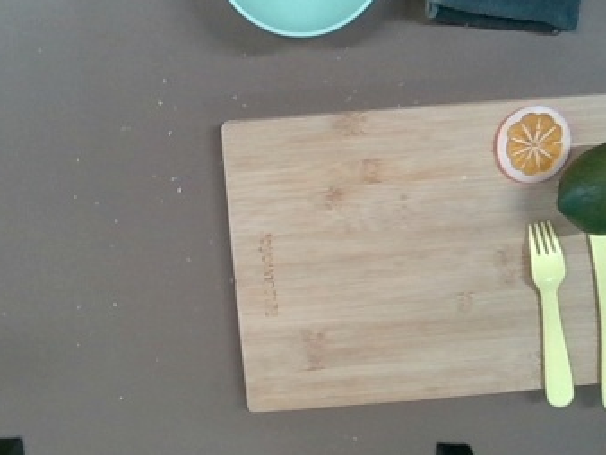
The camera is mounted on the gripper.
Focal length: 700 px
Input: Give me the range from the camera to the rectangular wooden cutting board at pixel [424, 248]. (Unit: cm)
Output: 54.7cm
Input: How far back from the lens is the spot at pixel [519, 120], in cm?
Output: 52.2cm
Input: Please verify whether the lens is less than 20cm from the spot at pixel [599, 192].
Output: no
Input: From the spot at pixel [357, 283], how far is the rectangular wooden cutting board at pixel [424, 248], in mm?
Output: 59mm
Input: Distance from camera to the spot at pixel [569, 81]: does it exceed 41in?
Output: no
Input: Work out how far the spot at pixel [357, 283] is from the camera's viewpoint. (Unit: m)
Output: 0.552m
